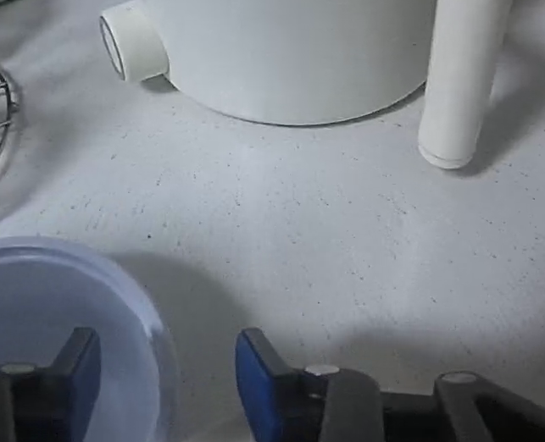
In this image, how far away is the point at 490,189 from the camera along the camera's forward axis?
0.267 meters

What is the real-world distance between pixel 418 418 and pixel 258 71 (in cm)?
20.0

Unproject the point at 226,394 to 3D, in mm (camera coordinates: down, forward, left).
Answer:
(62, 220, 15)

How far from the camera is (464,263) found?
24.6cm

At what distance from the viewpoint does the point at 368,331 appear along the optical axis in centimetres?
23.2

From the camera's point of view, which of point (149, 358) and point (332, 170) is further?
point (332, 170)

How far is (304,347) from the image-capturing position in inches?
9.04

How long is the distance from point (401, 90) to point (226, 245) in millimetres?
110

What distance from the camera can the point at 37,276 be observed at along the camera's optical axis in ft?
0.622

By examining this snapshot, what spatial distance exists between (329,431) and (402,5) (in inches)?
7.97

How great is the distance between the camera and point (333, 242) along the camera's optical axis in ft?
0.839

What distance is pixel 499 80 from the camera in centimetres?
30.5

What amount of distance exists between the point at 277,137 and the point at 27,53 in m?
0.167

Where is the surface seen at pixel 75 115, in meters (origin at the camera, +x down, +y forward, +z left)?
(-0.054, 0.309, 0.101)

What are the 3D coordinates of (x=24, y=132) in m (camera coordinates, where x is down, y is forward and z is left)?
(-0.046, 0.304, 0.127)

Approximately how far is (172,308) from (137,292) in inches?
2.49

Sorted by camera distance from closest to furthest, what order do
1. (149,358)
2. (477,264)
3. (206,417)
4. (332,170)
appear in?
(149,358) < (206,417) < (477,264) < (332,170)

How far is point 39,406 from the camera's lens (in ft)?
0.301

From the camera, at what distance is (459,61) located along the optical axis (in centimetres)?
20.9

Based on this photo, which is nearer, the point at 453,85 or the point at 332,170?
the point at 453,85

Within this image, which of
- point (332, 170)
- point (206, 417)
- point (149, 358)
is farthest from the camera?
point (332, 170)

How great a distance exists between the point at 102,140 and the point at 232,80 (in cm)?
7.3

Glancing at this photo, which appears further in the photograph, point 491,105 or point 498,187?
point 491,105
